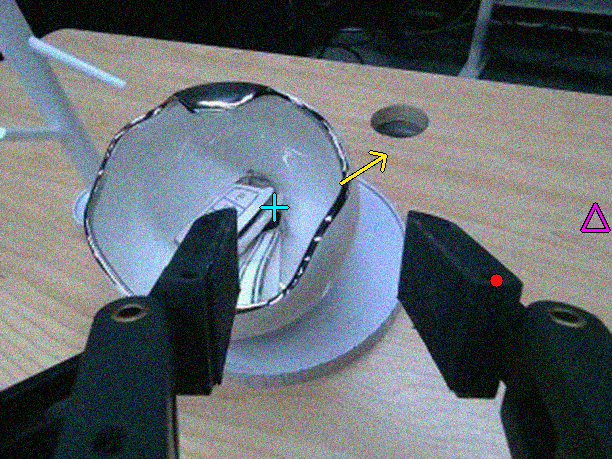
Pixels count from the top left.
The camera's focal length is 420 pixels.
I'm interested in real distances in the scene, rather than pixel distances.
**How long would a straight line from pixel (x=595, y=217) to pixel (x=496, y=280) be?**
25.6 cm

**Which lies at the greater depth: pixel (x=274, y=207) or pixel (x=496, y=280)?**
Pixel (x=274, y=207)

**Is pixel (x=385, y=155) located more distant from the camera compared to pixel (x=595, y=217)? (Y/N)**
Y

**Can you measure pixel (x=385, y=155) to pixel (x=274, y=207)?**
12.8 cm

